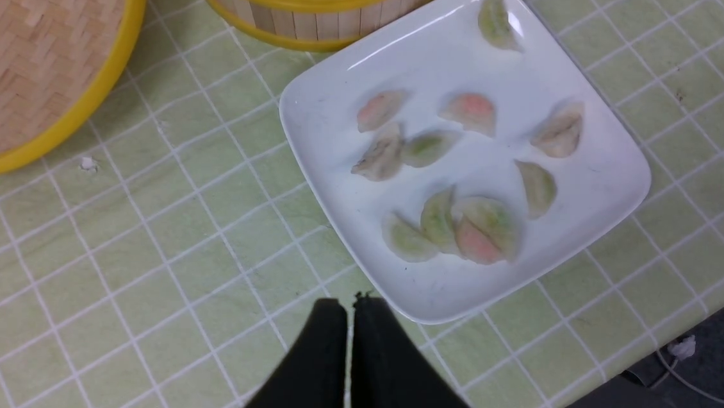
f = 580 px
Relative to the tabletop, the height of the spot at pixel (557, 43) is 2.2 cm.
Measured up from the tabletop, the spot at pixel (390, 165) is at 1.9 cm.
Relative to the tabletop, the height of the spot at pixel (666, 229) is 0.0 cm.
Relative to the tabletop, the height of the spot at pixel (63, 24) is 3.3 cm.
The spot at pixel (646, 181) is 1.7 cm above the tabletop.
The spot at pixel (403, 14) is 2.0 cm above the tabletop.
